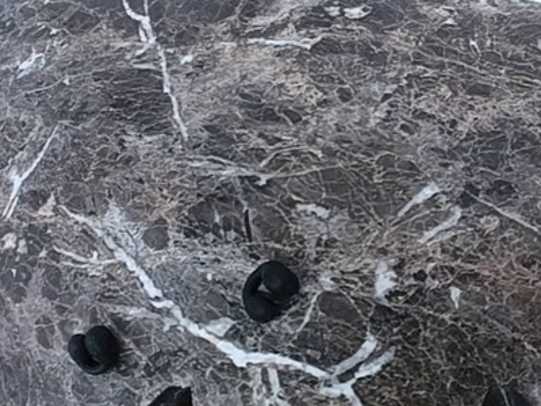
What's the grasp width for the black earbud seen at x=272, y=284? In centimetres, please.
In reality, the black earbud seen at x=272, y=284 is 2.6 cm wide.
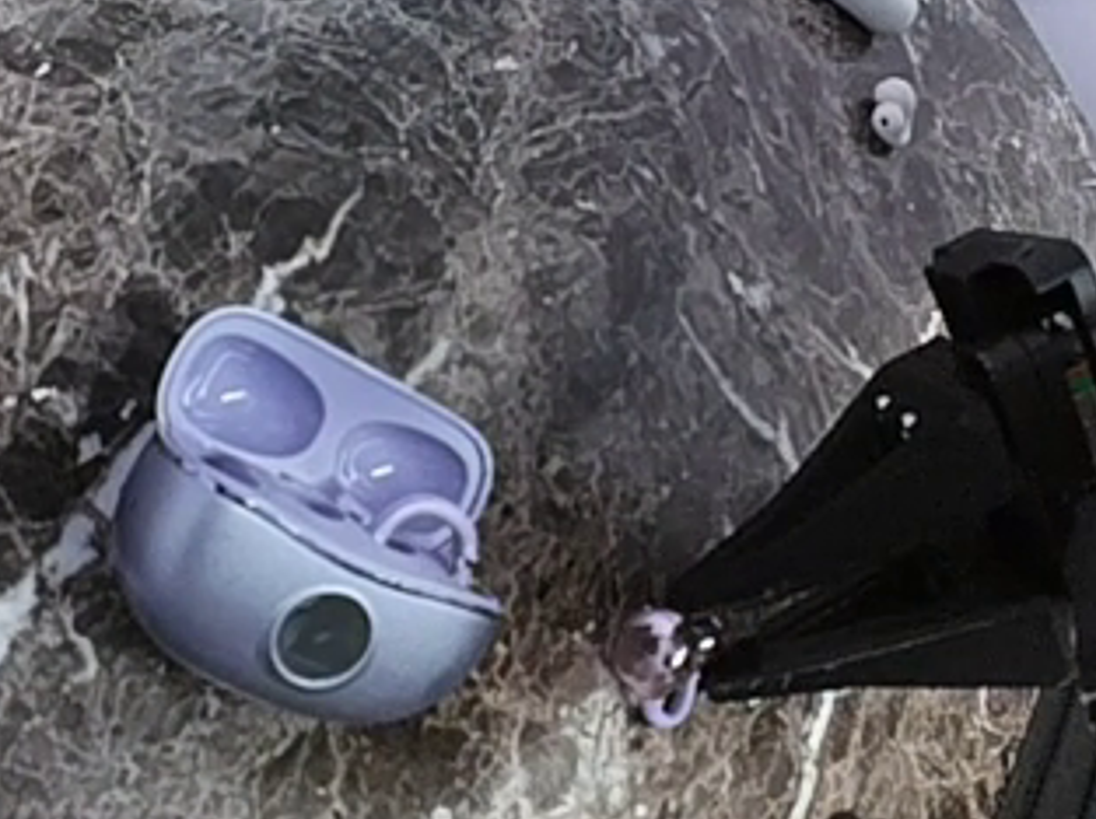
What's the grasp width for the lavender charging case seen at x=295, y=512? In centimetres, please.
In reality, the lavender charging case seen at x=295, y=512 is 6.2 cm wide.
